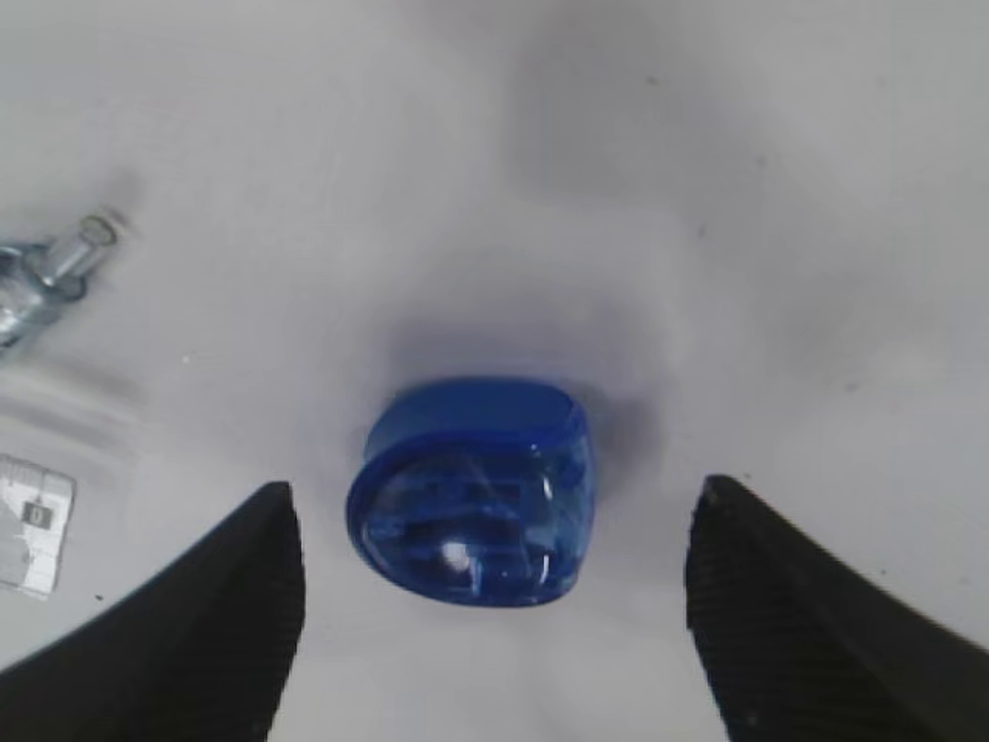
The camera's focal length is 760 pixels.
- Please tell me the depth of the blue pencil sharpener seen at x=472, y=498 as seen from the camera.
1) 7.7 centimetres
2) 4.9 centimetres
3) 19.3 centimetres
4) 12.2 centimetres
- 4
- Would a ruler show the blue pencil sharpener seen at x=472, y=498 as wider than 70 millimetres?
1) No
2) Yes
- 1
